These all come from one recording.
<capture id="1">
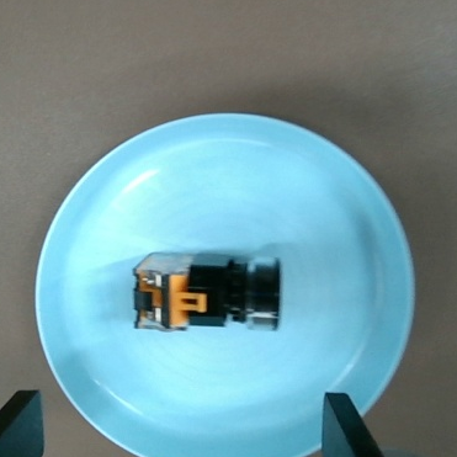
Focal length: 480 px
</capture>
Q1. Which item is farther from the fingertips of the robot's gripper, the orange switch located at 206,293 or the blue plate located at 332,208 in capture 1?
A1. the blue plate

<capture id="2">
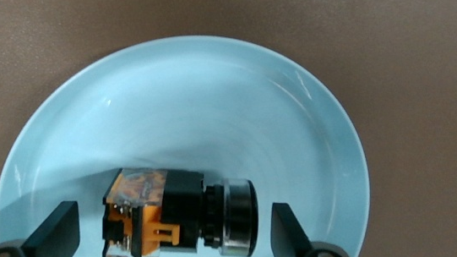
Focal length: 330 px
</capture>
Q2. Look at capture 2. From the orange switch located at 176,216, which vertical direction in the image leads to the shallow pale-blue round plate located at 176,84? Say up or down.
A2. up

